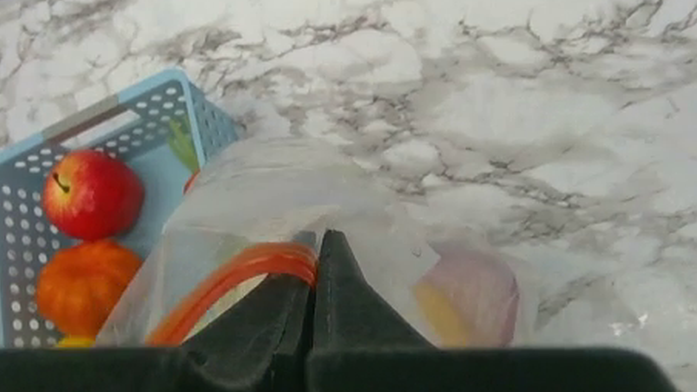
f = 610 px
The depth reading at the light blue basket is 52.5 centimeters.
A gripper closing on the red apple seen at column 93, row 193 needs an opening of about 7.8 centimeters.
